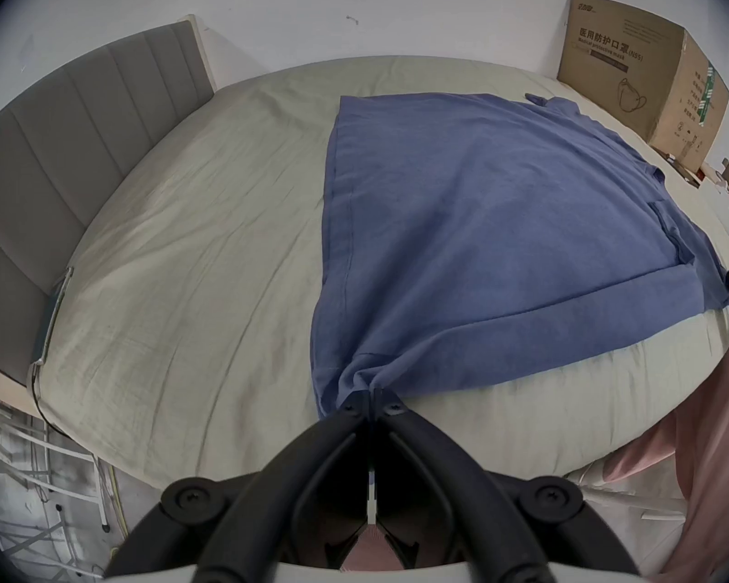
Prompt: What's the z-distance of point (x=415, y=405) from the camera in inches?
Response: approx. 5.4in

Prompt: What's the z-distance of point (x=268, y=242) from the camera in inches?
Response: approx. 8.2in

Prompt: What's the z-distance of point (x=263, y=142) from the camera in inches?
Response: approx. 12.6in

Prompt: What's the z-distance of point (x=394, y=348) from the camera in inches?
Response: approx. 5.8in

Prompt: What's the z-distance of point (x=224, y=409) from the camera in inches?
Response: approx. 5.4in

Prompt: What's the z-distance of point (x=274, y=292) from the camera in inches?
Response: approx. 7.1in

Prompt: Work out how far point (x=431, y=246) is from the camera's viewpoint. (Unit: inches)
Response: approx. 7.4in

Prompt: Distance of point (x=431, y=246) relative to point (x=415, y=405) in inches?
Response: approx. 4.4in

